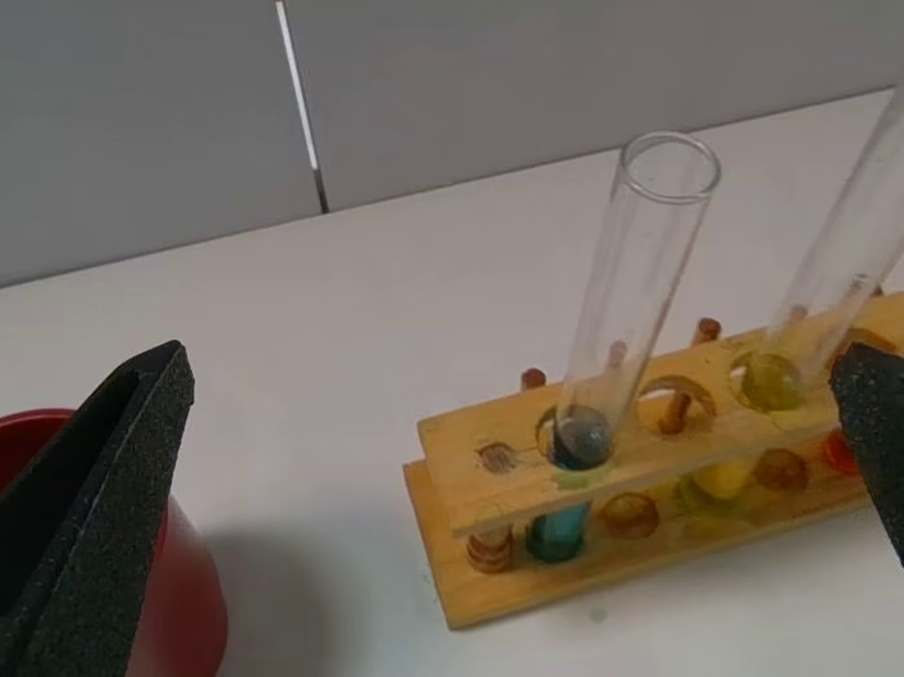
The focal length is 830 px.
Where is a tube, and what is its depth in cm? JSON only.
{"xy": [661, 173], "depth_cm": 16.4}
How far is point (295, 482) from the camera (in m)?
0.332
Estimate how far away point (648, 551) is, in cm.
29.5
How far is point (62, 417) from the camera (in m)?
0.238
